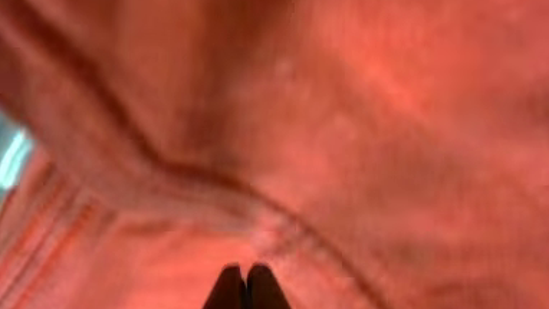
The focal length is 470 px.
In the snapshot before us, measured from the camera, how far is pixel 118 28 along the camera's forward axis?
0.09m

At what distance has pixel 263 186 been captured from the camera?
0.10 metres

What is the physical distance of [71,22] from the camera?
0.281ft

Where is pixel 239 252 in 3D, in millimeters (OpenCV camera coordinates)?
(-9, 23, 112)

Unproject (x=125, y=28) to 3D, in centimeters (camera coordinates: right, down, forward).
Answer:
(-2.9, -2.4, 8.7)

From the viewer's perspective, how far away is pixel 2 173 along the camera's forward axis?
11.0 cm

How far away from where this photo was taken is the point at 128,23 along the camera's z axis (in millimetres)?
87

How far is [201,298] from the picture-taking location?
0.12 m

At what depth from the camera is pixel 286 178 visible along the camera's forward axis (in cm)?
10.3

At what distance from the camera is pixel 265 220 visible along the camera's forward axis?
0.11 meters

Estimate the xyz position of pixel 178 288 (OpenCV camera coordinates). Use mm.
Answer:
(-24, 33, 118)

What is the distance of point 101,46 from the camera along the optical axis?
8.8cm
